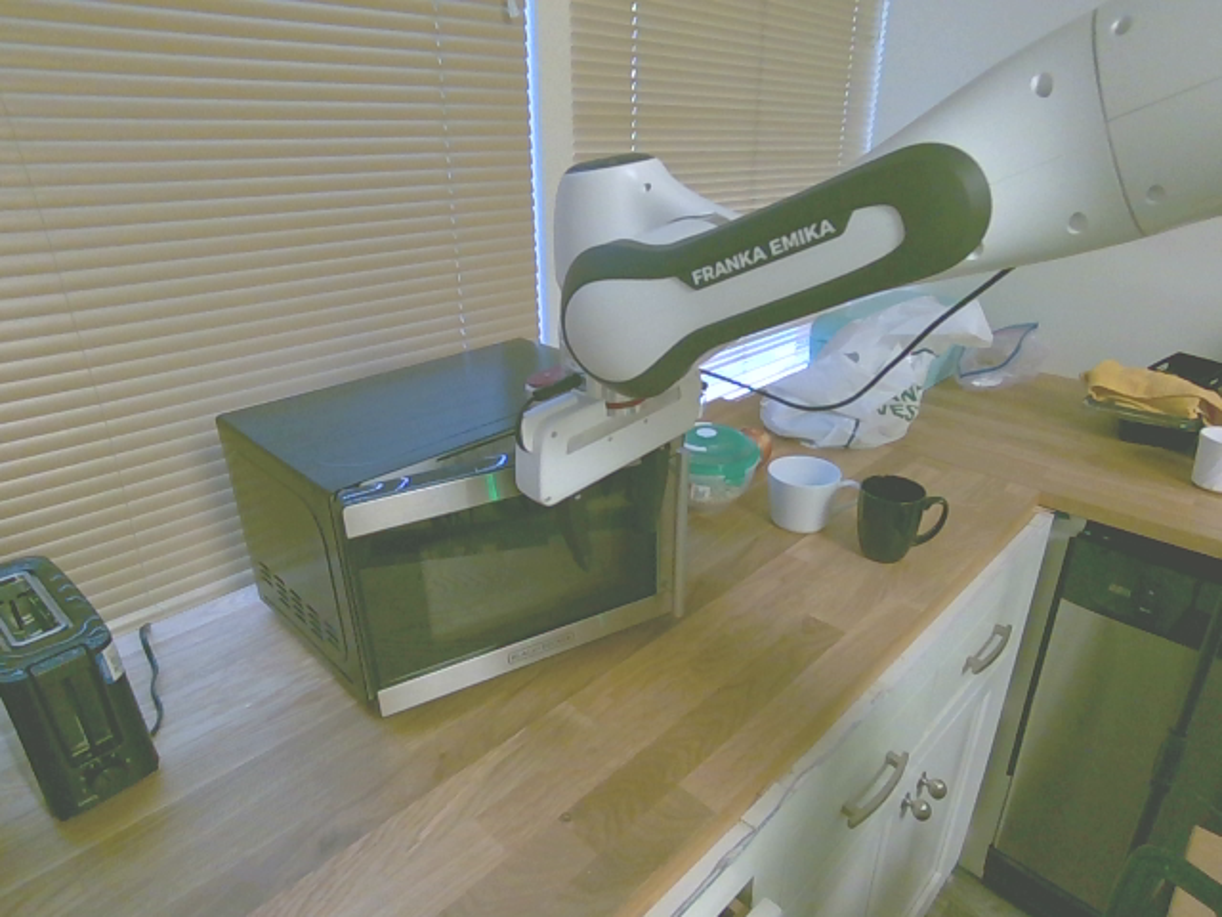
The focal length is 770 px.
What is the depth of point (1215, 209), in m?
0.349
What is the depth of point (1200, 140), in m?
0.320
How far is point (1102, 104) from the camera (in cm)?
33.4
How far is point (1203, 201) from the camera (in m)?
0.343
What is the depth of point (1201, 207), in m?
0.347
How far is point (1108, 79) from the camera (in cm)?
33.1
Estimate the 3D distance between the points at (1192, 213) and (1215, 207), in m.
0.008
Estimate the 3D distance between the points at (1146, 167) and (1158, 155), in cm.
0.6
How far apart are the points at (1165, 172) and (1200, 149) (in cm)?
1.4
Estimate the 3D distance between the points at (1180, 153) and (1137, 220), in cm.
3.7
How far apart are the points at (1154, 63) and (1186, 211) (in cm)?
7.0
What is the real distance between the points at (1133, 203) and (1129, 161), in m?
0.022
